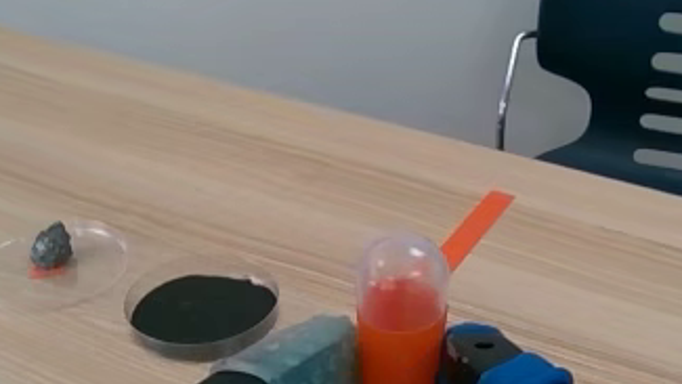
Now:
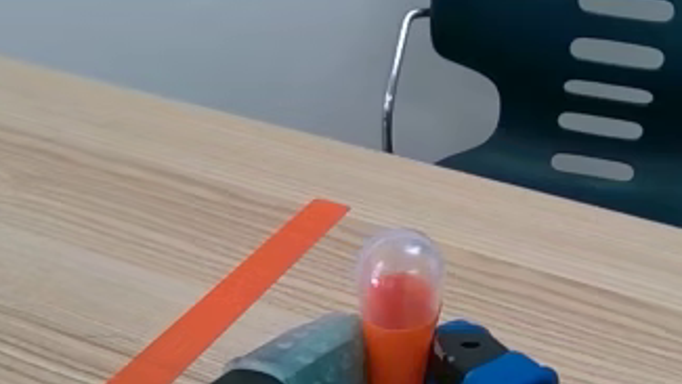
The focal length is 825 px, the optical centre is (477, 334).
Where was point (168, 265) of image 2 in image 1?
[412, 232]
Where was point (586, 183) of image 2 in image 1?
[663, 174]
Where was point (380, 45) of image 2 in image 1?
[494, 60]
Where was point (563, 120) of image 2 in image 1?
[644, 121]
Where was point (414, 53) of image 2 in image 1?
[523, 67]
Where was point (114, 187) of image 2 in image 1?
[364, 183]
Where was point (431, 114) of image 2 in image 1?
[535, 117]
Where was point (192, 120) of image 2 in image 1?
[399, 136]
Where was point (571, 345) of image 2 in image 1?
[664, 282]
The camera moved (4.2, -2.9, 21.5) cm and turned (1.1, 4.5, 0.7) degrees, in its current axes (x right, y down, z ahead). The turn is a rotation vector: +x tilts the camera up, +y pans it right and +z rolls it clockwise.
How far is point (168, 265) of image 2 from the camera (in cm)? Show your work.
Same point in image 1: (412, 232)
Lens distortion: small
With the camera's turn undone = (412, 232) rotated by (-1.1, -4.5, -0.7) degrees = (345, 248)
Disparity in x = 345 - 168 = 177 px
Pixels from centre = 345 - 477 = -132 px
Depth = (focal length * move right - pixels from centre * move ahead) / disparity = (825 * 4.2 - (-132) * 21.5) / 177 = (3465 - (-2838)) / 177 = 6303 / 177 = 35.6 cm
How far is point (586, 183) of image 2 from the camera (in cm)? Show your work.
Same point in image 1: (663, 174)
Lens distortion: small
With the camera's turn undone = (663, 174) rotated by (-1.1, -4.5, -0.7) degrees = (594, 191)
Disparity in x = 594 - 586 = 8 px, too small to triangulate
Depth by eye: about 107.0 cm
